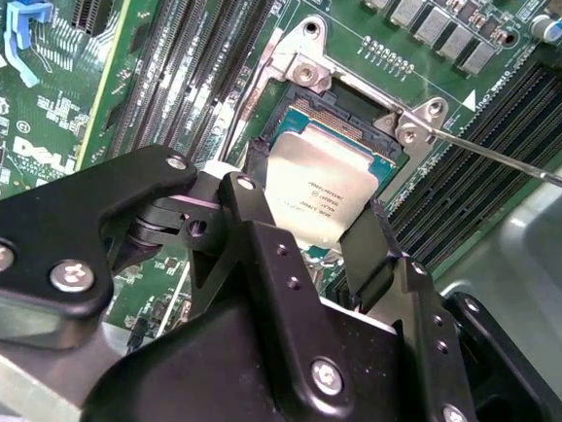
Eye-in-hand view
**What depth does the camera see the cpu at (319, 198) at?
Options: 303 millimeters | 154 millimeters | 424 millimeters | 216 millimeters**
154 millimeters

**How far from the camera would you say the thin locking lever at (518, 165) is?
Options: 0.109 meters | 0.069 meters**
0.109 meters

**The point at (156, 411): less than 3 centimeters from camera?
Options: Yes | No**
No

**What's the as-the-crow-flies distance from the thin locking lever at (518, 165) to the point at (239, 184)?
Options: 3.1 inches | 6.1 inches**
3.1 inches

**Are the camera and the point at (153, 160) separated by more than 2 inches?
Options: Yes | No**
Yes

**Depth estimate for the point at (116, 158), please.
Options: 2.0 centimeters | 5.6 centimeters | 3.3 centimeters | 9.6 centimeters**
9.6 centimeters

